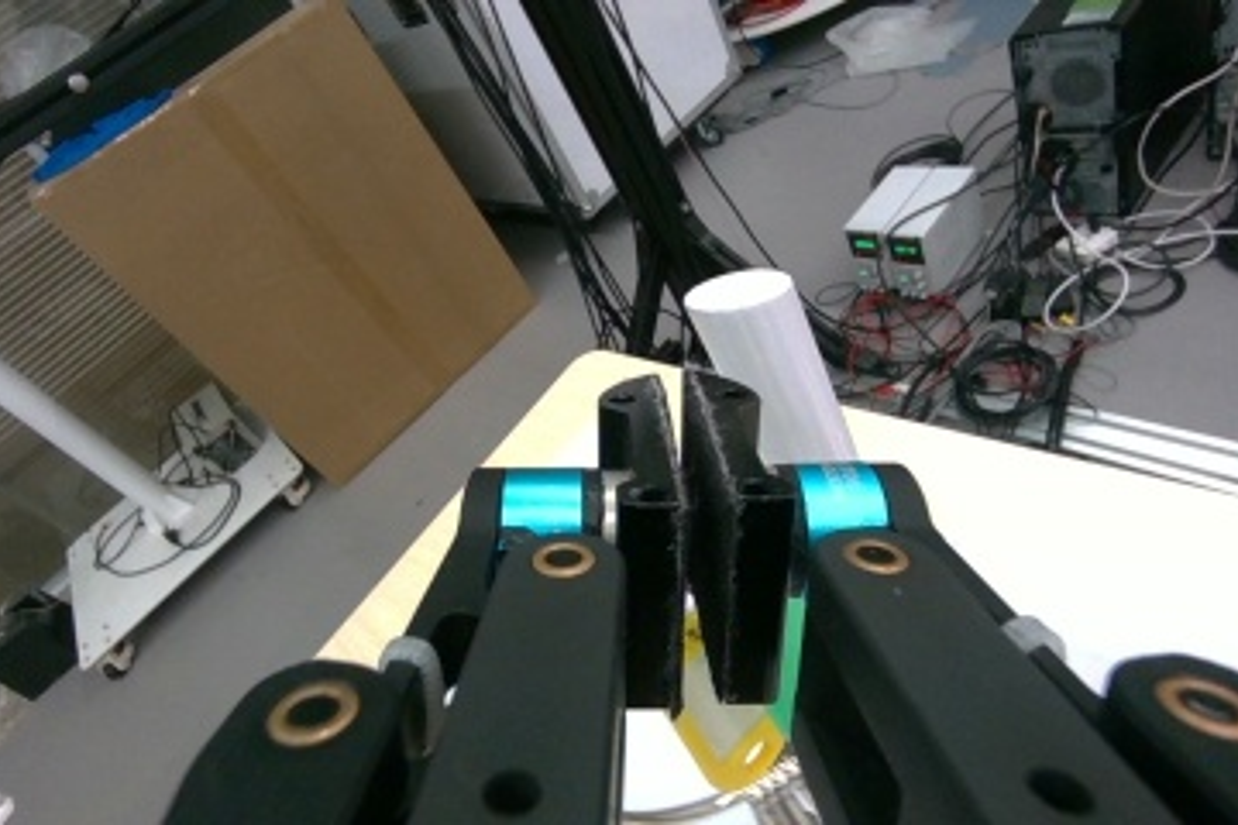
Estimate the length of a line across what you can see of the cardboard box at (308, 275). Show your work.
True size ≈ 84.5 cm
Endpoints: (180, 92), (409, 419)
Size in the image = √((409 - 180)² + (419 - 92)²) = 399 px
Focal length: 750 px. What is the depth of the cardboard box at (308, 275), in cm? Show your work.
Distance = focal length · true size / size in the image = 750 · 84.5 / 399 = 158.8 cm
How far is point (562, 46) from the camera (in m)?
1.097
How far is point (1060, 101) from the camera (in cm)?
124.4
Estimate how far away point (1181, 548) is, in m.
0.331
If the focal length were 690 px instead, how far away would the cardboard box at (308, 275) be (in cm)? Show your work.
Distance = focal length · true size / size in the image = 690 · 84.5 / 399 = 146.1 cm
